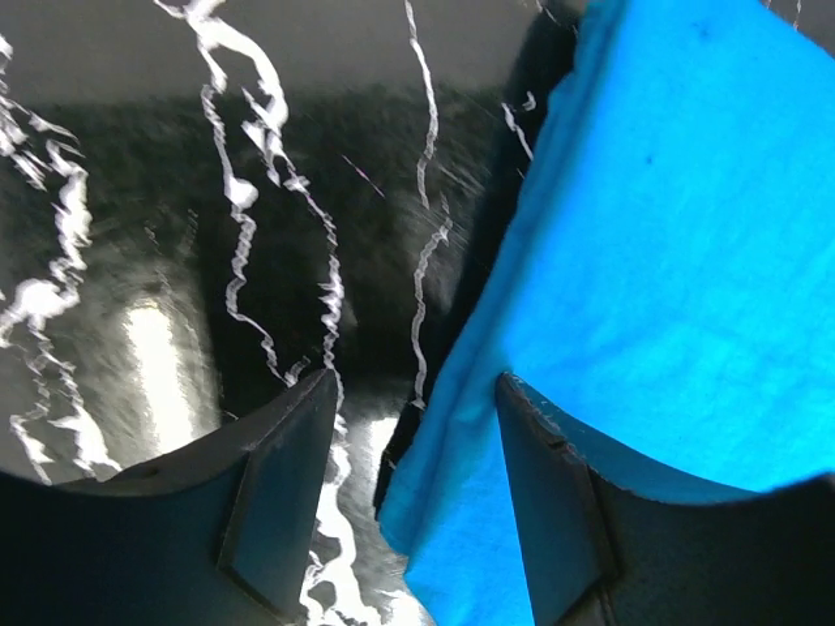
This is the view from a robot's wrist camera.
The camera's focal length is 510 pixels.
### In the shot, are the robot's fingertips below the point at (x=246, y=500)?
no

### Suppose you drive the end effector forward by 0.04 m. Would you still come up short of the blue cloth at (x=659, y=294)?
no

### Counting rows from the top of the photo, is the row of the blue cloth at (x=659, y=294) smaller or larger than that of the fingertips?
smaller

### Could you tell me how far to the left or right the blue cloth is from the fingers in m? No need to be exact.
right: 0.07

